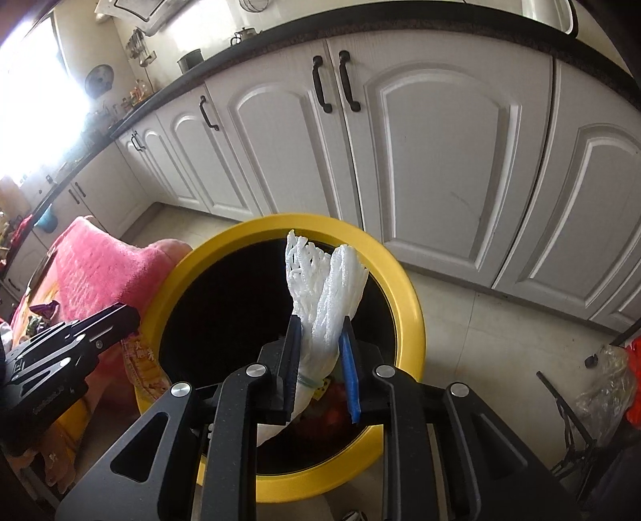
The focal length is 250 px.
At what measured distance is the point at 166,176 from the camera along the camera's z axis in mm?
1078

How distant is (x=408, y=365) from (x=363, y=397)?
0.293ft

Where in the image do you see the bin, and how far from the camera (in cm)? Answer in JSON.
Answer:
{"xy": [408, 304], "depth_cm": 17.1}

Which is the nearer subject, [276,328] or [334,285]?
[334,285]

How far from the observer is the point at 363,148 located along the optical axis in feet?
1.538

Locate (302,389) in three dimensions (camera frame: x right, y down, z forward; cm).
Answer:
(-0.8, 6.2, 10.9)

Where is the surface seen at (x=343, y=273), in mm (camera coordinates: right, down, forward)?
(12, 5, 119)

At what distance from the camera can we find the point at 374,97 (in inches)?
14.37

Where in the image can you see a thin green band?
(308, 382)

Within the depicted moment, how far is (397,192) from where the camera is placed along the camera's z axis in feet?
1.691

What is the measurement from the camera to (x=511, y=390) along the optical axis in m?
0.433

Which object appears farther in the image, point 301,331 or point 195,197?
point 195,197

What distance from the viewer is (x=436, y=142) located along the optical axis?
373mm

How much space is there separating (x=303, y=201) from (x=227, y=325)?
0.485m

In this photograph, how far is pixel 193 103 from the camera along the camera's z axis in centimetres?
56.8

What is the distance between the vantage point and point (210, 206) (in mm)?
1057

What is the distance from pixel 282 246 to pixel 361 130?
1.052 ft

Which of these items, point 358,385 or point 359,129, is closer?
point 358,385

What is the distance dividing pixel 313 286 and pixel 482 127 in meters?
0.407

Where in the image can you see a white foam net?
[324,296]
